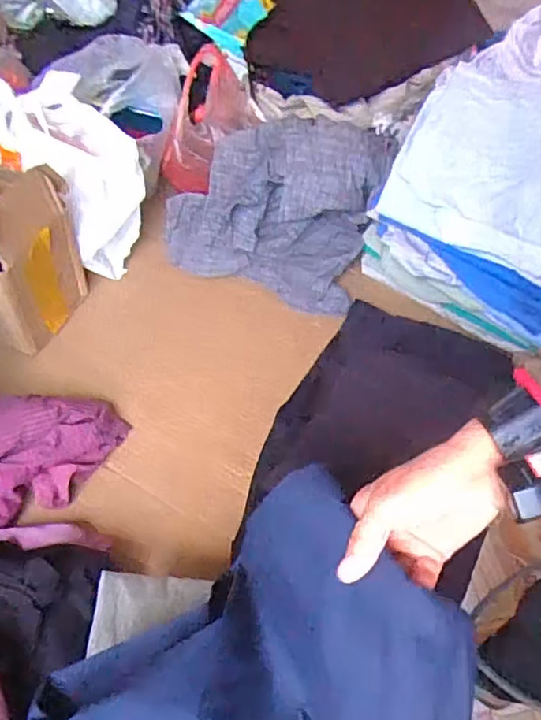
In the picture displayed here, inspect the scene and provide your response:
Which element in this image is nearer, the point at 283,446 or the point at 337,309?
the point at 283,446

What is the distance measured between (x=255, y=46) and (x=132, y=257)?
17.43 inches

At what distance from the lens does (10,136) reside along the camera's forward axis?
820mm

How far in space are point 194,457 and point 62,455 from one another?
158 mm

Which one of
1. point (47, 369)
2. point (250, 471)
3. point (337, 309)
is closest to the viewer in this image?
point (250, 471)

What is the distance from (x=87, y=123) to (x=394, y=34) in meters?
0.63

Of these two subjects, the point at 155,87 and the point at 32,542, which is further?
the point at 155,87

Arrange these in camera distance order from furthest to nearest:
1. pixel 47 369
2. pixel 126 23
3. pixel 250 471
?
pixel 126 23 → pixel 47 369 → pixel 250 471

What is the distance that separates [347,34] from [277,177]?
428 millimetres

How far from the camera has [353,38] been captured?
3.613 feet

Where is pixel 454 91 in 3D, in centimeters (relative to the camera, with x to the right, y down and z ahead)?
(23.5, -34.3, 77.2)

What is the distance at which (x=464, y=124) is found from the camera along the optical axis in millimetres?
766

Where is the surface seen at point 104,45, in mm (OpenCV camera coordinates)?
(-264, -499, 938)

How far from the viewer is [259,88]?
99.8 centimetres

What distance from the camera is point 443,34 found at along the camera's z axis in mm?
1148

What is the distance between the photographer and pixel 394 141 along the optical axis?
0.92 metres

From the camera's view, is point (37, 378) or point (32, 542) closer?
point (32, 542)

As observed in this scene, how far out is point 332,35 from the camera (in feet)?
3.62

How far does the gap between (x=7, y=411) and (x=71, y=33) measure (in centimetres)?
79.7

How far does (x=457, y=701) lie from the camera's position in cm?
34.9

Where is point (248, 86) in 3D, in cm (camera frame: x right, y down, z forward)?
(-3.7, -45.4, 98.7)

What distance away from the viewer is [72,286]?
84.0cm

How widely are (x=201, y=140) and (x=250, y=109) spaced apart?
0.355 ft
